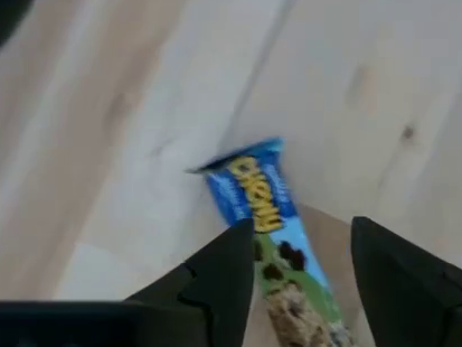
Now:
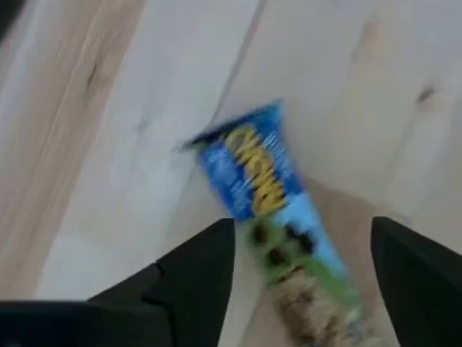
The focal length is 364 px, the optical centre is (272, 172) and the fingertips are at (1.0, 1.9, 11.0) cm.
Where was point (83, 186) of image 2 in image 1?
[102, 201]
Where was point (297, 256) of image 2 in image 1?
[289, 272]
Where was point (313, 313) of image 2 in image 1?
[302, 323]
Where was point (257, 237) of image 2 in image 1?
[256, 253]
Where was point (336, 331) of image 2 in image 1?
[321, 340]
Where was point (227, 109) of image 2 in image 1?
[233, 139]
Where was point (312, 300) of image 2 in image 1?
[302, 311]
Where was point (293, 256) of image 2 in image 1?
[286, 272]
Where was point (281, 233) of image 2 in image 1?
[276, 251]
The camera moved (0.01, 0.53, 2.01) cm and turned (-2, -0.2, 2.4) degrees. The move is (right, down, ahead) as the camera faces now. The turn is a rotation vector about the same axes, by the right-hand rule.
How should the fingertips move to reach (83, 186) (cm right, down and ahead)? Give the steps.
Match in image 1: (102, 201)
Lens distortion: small
Corrected for the turn = (102, 201) rotated by (2, 0.2, -2.4) degrees = (105, 195)
Shift in x = 105 - 83 = 22 px
Pixels from centre = 105 - 272 = -167 px
Depth = (focal length × move right - pixels from centre × move ahead) / shift = (364 × 0.01 - (-167) × 2.01) / 22 = (3.64 - (-335.67)) / 22 = 339.31 / 22 = 15.4 cm
Right of the camera = (x - centre x) × depth / focal length = (83 - 272) × 15.4 / 364 = -8.0 cm
Down from the camera = (y - centre y) × depth / focal length = (186 - 172) × 15.4 / 364 = 0.6 cm
From the fingertips = (right, down, depth) - fingertips = (-8.0, 0.6, 15.4) - (1.0, 1.9, 11.0) = (-9.0, -1.3, 4.4) cm
Is that point where the fingertips would close? no
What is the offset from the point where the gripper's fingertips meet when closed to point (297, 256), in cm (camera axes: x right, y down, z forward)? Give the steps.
Match in image 1: (289, 272)
Lens distortion: small
Corrected for the turn = (289, 272) rotated by (2, 0.2, -2.4) degrees = (294, 258)
Shift in x = 294 - 297 = -3 px, too small to triangulate
Estimated depth ≈ 13.2 cm
Right of the camera = (x - centre x) × depth / focal length = (297 - 272) × 13.2 / 364 = 0.9 cm
Down from the camera = (y - centre y) × depth / focal length = (256 - 172) × 13.2 / 364 = 3.0 cm
From the fingertips = (right, down, depth) - fingertips = (0.9, 3.0, 13.2) - (1.0, 1.9, 11.0) = (-0.1, 1.1, 2.2) cm
Is that point where the fingertips would close? no
